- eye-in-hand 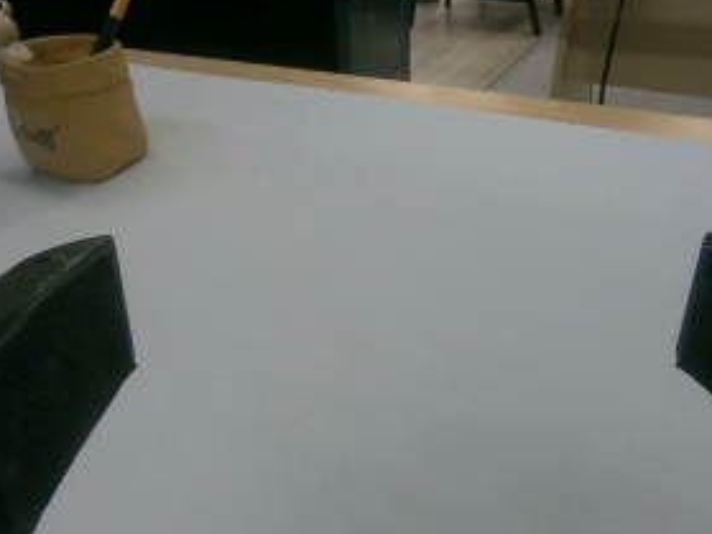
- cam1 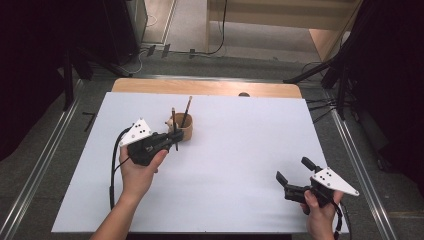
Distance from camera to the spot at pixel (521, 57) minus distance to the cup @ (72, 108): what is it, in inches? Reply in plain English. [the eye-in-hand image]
About 96.9 inches.
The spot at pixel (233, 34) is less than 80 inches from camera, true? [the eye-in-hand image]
yes
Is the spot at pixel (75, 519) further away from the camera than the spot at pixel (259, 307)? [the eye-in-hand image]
no
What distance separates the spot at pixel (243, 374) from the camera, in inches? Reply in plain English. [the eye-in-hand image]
About 8.8 inches.
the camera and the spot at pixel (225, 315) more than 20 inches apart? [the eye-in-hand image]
no
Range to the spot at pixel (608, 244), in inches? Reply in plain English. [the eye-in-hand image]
About 11.0 inches.
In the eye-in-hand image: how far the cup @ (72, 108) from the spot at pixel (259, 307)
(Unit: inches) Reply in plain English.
The distance is about 7.5 inches.
